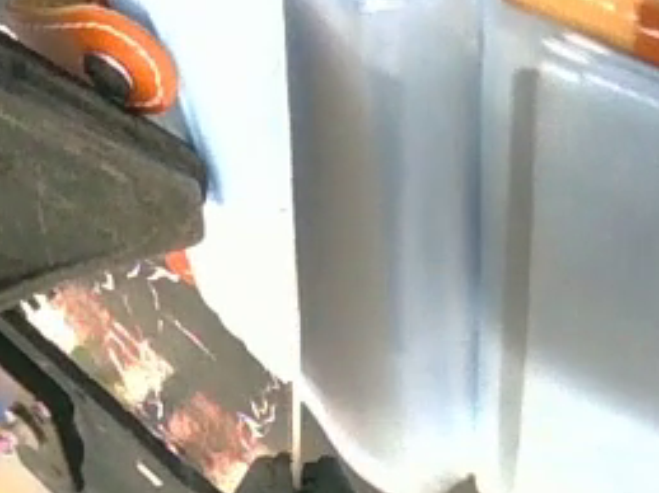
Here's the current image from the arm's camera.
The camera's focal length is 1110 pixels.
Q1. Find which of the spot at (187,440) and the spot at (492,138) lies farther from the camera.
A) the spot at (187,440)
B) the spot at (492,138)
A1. A

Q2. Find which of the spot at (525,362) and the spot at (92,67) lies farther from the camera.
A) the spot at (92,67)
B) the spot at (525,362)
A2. A

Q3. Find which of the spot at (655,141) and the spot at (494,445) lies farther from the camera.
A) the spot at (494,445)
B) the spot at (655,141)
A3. A

